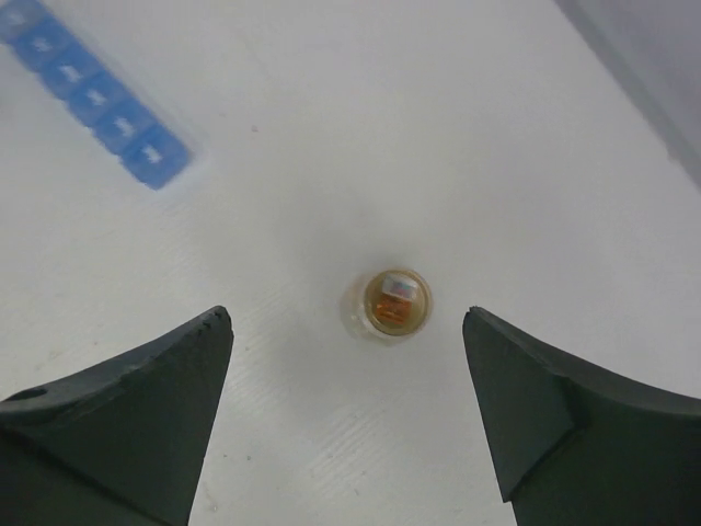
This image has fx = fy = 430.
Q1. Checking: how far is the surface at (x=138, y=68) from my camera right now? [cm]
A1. 33 cm.

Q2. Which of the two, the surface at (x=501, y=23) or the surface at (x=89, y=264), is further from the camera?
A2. The surface at (x=501, y=23).

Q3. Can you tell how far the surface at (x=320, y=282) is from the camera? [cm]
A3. 32 cm.

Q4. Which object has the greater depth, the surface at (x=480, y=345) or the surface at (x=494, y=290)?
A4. The surface at (x=494, y=290).

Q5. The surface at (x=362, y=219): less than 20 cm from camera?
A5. No.

